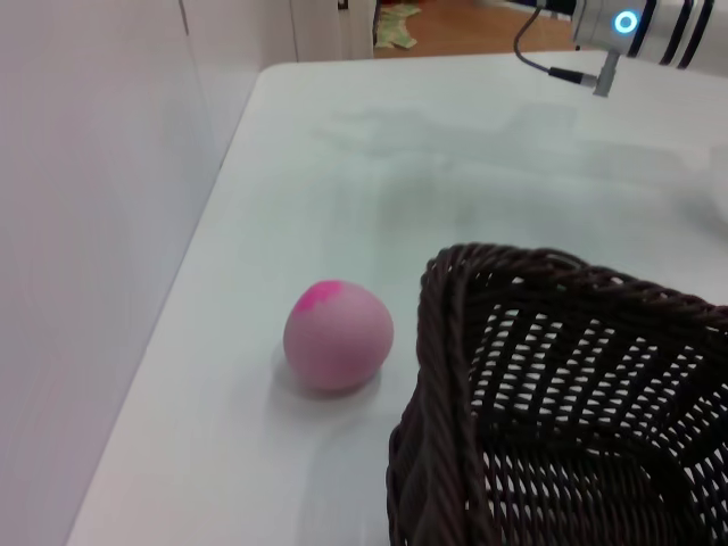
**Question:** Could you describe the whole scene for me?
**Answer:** A white tabletop holds a round, pale pink object with a brighter pink patch, next to a dark woven basket that looks empty inside. Part of a silvery-white robot arm with a glowing blue ring and a cable shows at the top right. A pale wall or panel runs along the left side, and a brown floor area is visible at the back.

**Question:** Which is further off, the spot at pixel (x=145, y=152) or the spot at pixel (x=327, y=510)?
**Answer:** the spot at pixel (x=145, y=152)

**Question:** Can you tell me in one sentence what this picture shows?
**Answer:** A round pink object sits on a white surface beside a dark brown woven basket, with part of a robot arm in the background.

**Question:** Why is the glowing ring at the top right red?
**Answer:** It isn't red; it glows blue.

